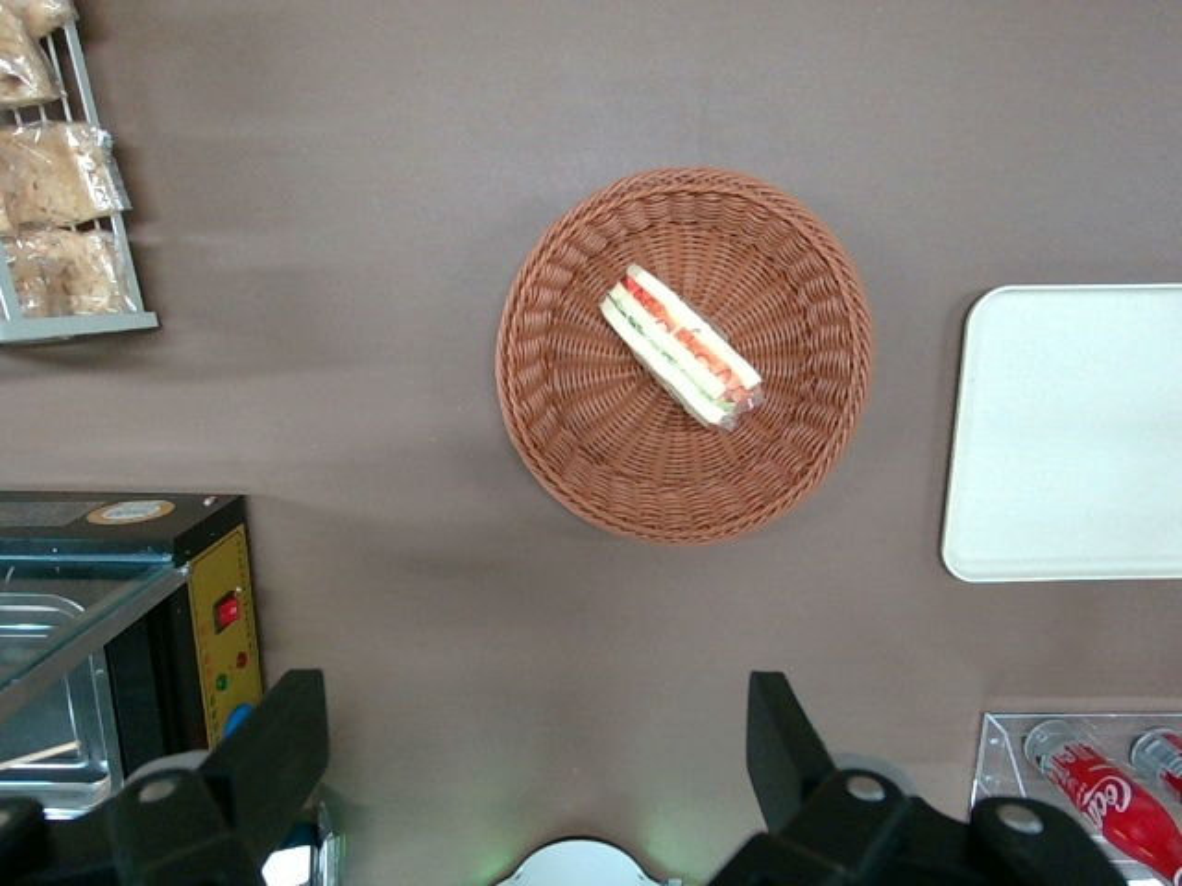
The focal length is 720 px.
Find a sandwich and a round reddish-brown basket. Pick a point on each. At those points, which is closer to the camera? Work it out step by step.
Sandwich: pixel (682, 349), depth ≈ 51.3 cm
Round reddish-brown basket: pixel (556, 425), depth ≈ 60.3 cm
Comparison: 51.3 < 60.3
Closer to the camera: sandwich
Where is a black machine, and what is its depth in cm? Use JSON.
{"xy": [187, 611], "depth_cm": 53.5}
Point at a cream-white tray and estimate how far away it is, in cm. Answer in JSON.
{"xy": [1072, 434], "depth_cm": 62.7}
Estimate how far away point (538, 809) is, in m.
0.72
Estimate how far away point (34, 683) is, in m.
0.38
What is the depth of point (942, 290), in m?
0.60
